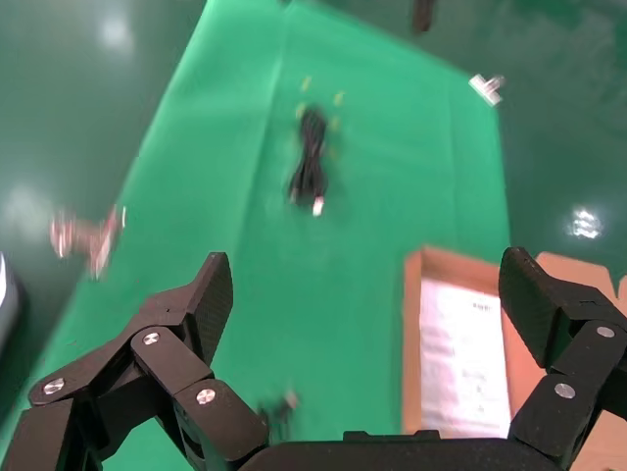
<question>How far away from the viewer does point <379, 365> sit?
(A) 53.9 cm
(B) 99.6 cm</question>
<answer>A</answer>
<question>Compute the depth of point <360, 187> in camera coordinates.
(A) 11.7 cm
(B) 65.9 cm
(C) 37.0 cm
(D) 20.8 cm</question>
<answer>B</answer>
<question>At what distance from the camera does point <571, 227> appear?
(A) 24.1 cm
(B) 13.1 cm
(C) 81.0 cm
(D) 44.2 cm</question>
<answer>C</answer>
